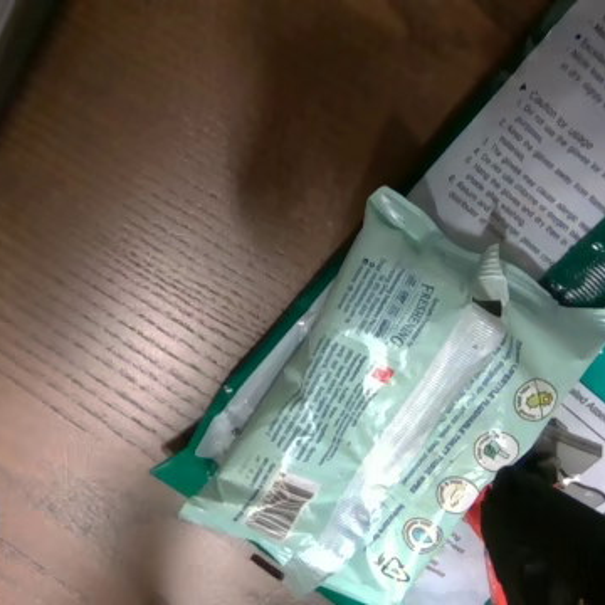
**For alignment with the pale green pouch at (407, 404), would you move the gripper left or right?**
Right

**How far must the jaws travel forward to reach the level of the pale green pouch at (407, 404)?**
About 0.065 metres

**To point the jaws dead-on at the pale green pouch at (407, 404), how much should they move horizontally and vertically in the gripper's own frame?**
Right: 0.053 metres / down: 0.028 metres

